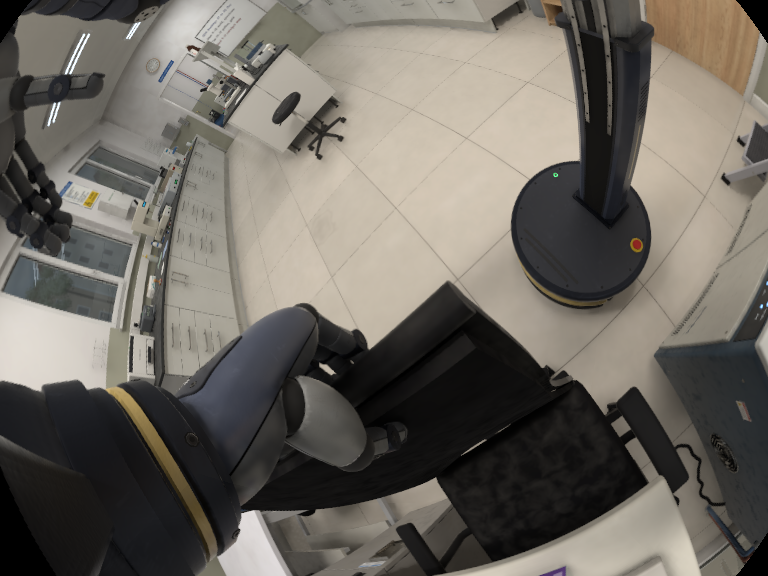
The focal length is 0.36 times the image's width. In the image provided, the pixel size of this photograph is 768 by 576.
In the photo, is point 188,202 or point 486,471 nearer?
point 486,471

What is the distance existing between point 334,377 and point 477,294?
3.558 ft

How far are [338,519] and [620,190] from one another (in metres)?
2.120

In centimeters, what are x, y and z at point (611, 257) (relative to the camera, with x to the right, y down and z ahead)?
(72.3, -9.7, 65.8)

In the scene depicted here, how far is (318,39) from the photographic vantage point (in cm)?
392.3

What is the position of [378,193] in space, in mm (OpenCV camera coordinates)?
(-35, -605, 1686)

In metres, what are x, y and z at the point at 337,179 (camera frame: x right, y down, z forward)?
(-0.360, -0.839, 1.989)

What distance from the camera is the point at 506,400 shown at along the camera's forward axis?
216 mm

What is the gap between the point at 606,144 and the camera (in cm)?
41.6

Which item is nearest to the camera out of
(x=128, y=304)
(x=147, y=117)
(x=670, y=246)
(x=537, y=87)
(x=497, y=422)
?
(x=497, y=422)

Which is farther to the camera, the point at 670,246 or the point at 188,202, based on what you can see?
the point at 188,202

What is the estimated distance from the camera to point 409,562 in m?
0.534

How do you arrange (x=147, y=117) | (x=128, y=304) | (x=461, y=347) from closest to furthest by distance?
1. (x=461, y=347)
2. (x=128, y=304)
3. (x=147, y=117)

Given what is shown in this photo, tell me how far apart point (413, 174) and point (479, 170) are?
16.54 inches

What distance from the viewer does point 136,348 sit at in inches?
55.27

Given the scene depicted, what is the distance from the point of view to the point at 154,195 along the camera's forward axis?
298.4 centimetres

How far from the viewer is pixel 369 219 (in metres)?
1.677

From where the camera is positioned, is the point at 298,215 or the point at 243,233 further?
the point at 243,233

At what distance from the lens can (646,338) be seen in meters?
0.698

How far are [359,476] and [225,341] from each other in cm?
207.6

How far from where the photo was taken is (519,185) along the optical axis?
115.1 centimetres

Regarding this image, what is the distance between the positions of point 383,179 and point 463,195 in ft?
1.966

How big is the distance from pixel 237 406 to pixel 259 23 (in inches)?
254.93
